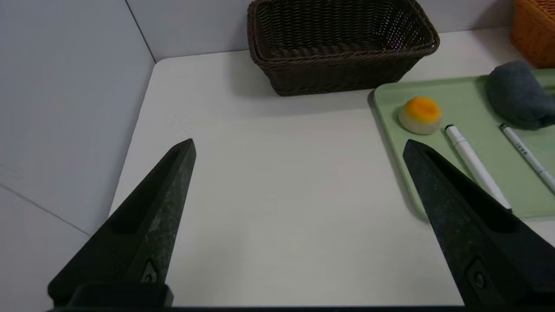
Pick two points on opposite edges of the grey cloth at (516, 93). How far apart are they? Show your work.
Real span ≈ 11.4 cm
Edges: (496, 67), (541, 127)
Apparent span = √((541 - 496)² + (127 - 67)²) = 75 px
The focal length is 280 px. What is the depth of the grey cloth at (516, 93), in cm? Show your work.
Distance = focal length · real span / apparent span = 280 · 11.4 / 75 = 42.6 cm
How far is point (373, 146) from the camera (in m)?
0.427
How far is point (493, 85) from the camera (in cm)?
45.3
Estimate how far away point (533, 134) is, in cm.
41.1
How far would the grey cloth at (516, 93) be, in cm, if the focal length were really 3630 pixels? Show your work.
Distance = focal length · real span / apparent span = 3630 · 11.4 / 75 = 551.8 cm
